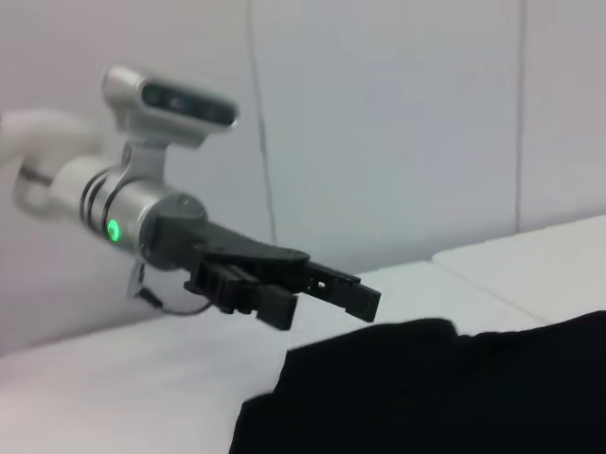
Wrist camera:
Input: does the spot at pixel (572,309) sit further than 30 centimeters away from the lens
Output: yes
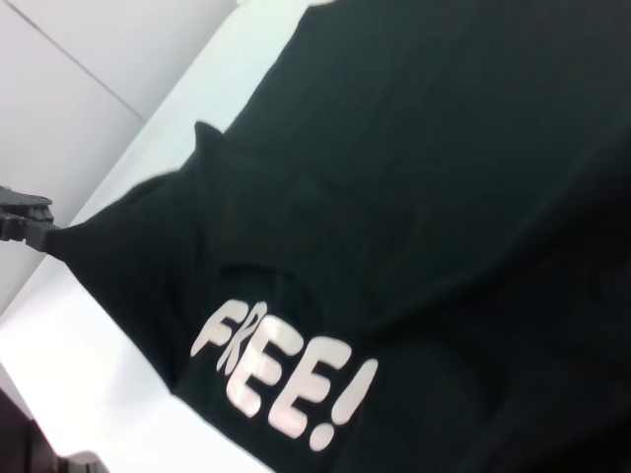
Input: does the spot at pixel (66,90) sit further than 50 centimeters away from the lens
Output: yes
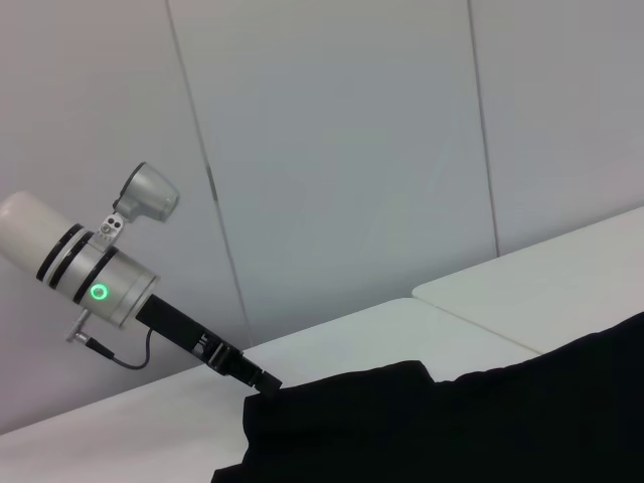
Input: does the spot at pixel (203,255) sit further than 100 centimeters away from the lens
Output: no
